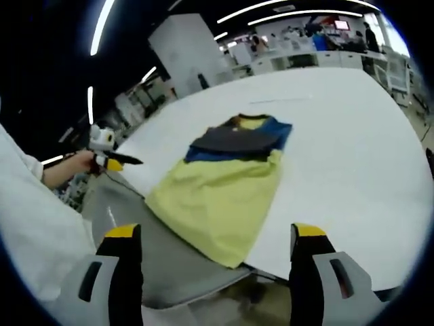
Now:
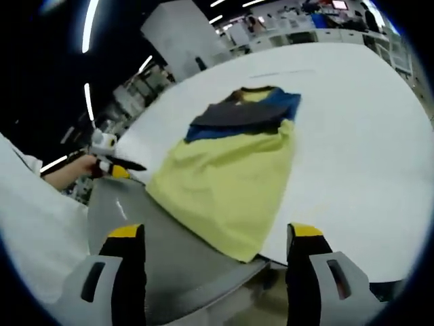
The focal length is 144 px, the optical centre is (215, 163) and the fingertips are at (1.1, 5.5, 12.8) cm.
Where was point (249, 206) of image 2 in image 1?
[238, 223]
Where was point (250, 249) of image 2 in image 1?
[236, 258]
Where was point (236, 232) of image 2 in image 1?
[225, 244]
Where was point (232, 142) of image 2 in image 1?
[226, 167]
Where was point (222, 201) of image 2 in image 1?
[215, 218]
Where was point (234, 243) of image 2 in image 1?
[223, 253]
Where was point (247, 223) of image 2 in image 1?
[235, 237]
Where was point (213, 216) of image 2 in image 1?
[207, 230]
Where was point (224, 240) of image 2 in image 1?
[215, 250]
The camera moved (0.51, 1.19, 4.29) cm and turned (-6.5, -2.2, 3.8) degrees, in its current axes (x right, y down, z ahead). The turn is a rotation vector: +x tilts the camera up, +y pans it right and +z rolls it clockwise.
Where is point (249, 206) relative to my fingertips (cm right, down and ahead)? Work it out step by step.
Match in image 1: (238, 223)
Lens distortion: small
Without the rotation = (238, 223) rotated by (6.5, 2.2, -3.8) degrees = (246, 203)
Shift in x = 246 - 249 = -3 px, too small to triangulate
Estimated depth ≈ 20.5 cm
Right of the camera ≈ 5.2 cm
Down from the camera ≈ 6.4 cm
From the fingertips = (right, down, depth) - fingertips = (5.2, 6.4, 20.5) - (1.1, 5.5, 12.8) = (4.1, 0.9, 7.7) cm
If I closed now, would that point be between the fingertips? no
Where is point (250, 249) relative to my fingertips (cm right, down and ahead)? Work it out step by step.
Match in image 1: (236, 258)
Lens distortion: too large to triangulate
Estimated depth ≈ 16.4 cm
Right of the camera ≈ 4.7 cm
Down from the camera ≈ 11.5 cm
From the fingertips = (right, down, depth) - fingertips = (4.7, 11.5, 16.4) - (1.1, 5.5, 12.8) = (3.6, 6.0, 3.6) cm
If I closed now, would that point be between the fingertips? no
